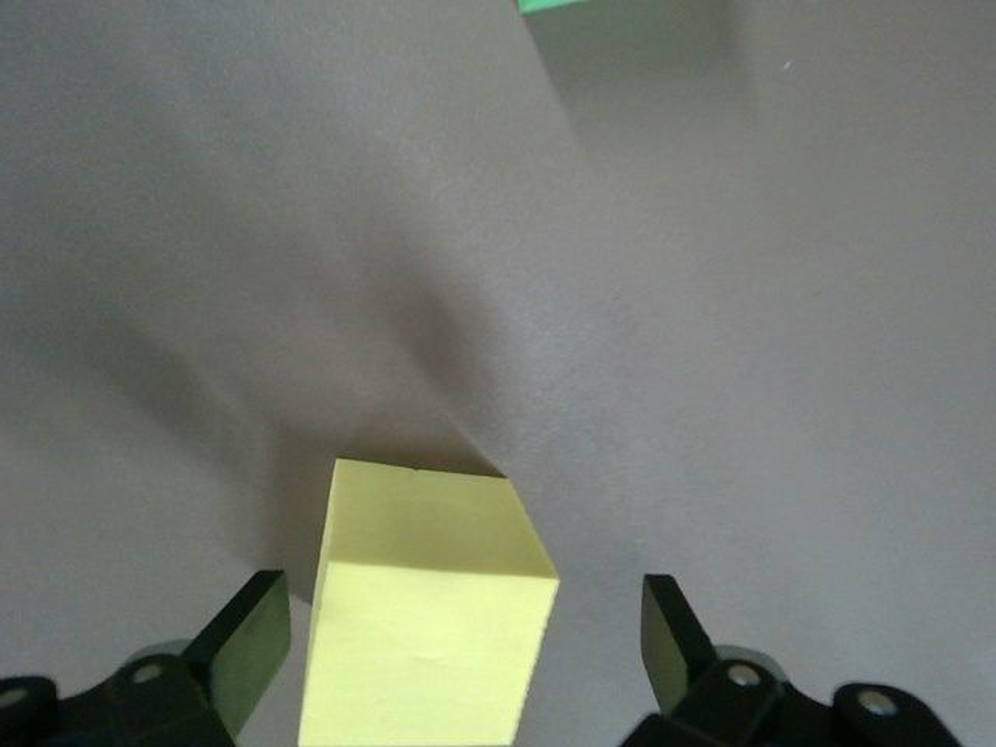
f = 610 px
Question: Estimate the distance from the camera to the loose yellow block @ (430, 621). No need to be exact.
Answer: ~16 cm

